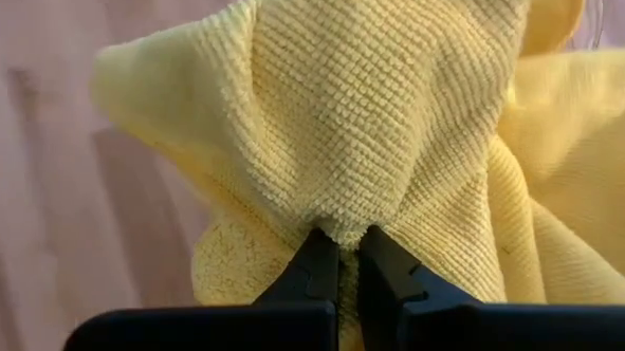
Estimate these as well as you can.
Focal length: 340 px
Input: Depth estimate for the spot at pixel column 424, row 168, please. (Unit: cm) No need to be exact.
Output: 10 centimeters
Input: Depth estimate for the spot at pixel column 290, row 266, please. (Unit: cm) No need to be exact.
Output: 7 centimeters
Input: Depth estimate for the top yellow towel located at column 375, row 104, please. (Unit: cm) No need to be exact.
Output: 8 centimeters
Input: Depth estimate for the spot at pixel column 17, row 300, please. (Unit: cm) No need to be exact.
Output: 25 centimeters
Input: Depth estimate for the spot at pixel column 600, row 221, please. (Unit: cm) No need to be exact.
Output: 15 centimeters
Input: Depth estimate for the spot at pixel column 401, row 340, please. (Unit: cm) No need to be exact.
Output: 6 centimeters
